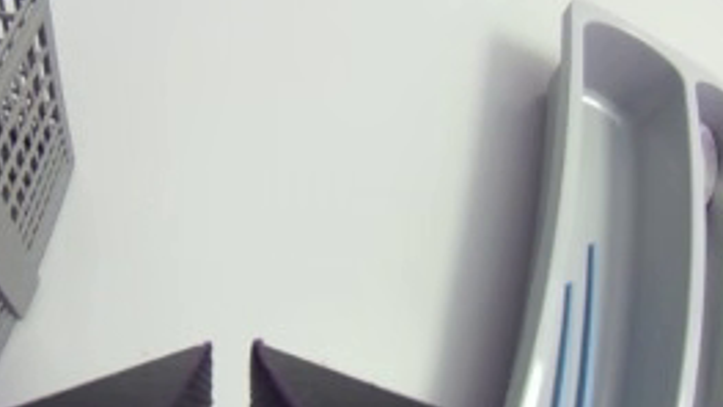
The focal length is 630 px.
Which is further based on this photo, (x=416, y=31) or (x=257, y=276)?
(x=416, y=31)

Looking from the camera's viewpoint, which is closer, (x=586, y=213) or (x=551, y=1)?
(x=586, y=213)

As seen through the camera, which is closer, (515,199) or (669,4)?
(515,199)

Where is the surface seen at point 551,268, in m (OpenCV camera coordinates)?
(0.081, 0.027, 0.256)

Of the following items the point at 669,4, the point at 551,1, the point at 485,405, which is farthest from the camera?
the point at 669,4

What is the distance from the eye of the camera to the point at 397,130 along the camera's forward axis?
330 millimetres

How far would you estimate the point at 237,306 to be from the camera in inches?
10.32

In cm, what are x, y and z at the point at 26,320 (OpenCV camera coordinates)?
(-13.8, 5.0, 23.1)

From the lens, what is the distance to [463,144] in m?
0.339

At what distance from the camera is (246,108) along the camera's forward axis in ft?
1.018

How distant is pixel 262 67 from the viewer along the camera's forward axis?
1.069 feet

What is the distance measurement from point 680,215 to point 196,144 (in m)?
0.255

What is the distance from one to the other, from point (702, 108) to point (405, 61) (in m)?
0.198

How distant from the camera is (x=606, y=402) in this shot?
11.37 inches

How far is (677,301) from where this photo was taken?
11.06 inches

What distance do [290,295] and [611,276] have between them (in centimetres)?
17.9

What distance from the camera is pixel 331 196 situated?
30.0 cm

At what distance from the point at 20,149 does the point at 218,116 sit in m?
0.127

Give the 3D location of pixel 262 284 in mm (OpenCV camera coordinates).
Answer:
(-43, 36, 270)

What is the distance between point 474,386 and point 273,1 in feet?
0.781

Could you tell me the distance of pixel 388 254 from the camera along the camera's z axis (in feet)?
0.966

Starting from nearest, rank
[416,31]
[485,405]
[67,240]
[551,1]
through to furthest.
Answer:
[67,240]
[485,405]
[416,31]
[551,1]
